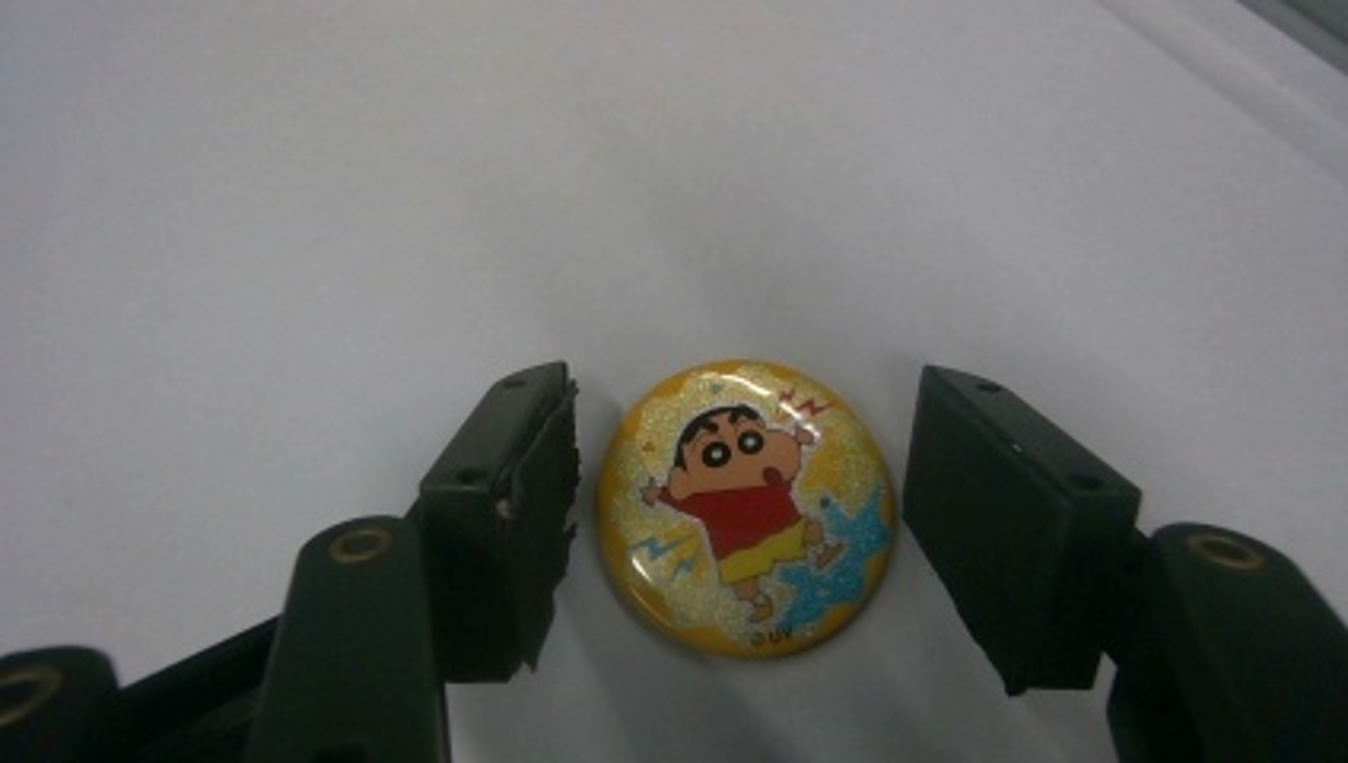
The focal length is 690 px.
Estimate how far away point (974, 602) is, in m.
0.07
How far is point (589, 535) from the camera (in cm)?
10.6
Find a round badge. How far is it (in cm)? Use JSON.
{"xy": [745, 497], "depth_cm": 10.2}
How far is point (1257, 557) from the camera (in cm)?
6.0
